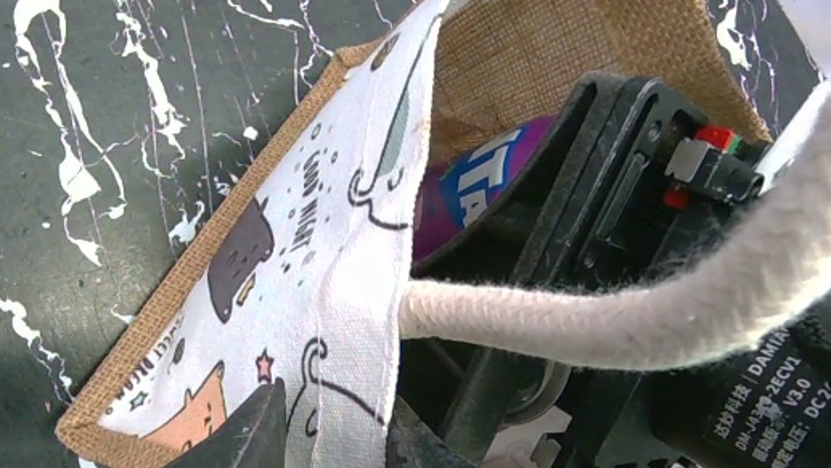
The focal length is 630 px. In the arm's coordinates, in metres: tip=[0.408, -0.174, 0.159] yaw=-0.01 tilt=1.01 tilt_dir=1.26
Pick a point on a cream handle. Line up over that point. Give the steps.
Cream handle: at (671, 296)
Where the gripper would land: (329, 404)
Gap right in the picture ≈ 0.011 m
Gap up in the picture ≈ 0.017 m
Picture right, in the arm's axes = (cos(yaw), sin(yaw)) = (cos(-0.01), sin(-0.01)) = (1.000, -0.010)
Picture up, in the arm's axes = (-sin(yaw), cos(yaw)) = (0.010, 1.000)
Move = gap right × picture right + gap up × picture up = 0.011 × (1.000, -0.010) + 0.017 × (0.010, 1.000) = (0.011, 0.017) m
Goal = tip + move = (0.408, -0.174) + (0.011, 0.017) = (0.419, -0.157) m
Distance to move = √(0.011² + 0.017²) = 0.02025 m
Already lined up (within 0.02 m)? 0.02025 ≥ 0.02, so no
